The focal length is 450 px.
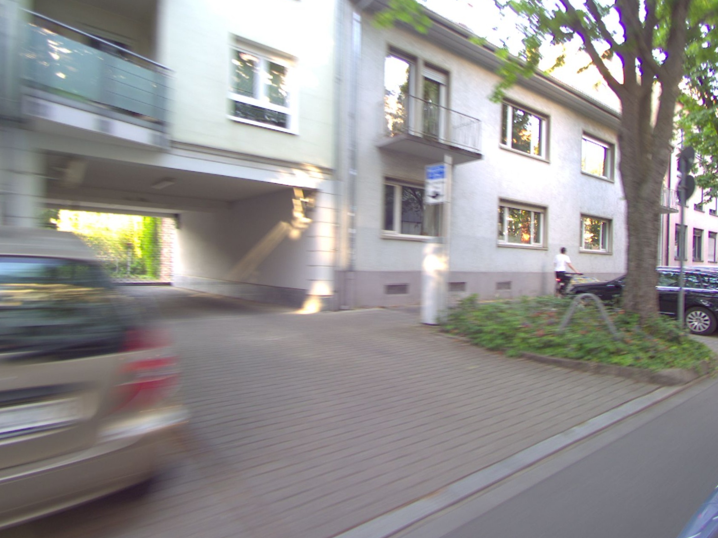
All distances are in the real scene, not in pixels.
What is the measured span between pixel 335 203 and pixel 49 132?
211 inches

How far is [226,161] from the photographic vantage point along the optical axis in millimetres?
8775

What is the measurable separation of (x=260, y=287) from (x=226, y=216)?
3295 mm

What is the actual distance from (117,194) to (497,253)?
11188mm

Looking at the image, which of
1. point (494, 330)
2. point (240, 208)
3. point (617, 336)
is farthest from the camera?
point (240, 208)

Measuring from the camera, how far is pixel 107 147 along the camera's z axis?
24.7 feet

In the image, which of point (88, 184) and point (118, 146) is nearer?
point (118, 146)

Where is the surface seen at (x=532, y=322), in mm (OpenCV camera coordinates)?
(2723, 808, 7015)

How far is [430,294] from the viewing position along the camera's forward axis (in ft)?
28.9

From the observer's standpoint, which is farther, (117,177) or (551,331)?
(117,177)

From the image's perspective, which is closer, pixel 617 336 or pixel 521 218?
pixel 617 336

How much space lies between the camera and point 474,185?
13.5 metres

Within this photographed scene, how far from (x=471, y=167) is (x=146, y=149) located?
8.98 meters

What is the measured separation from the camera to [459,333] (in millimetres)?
7794

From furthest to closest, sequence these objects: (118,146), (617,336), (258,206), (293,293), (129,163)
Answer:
(258,206) → (293,293) → (129,163) → (118,146) → (617,336)

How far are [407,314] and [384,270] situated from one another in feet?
5.55

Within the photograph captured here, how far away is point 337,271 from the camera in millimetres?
10267

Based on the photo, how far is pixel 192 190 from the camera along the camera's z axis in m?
12.2

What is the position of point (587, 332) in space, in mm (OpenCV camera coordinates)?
(3304, 887, 6453)

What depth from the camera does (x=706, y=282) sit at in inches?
395

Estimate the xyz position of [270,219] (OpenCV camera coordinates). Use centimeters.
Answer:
(-234, -128, 1206)

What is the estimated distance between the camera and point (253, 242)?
12.9m

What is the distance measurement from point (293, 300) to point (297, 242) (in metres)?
1.36
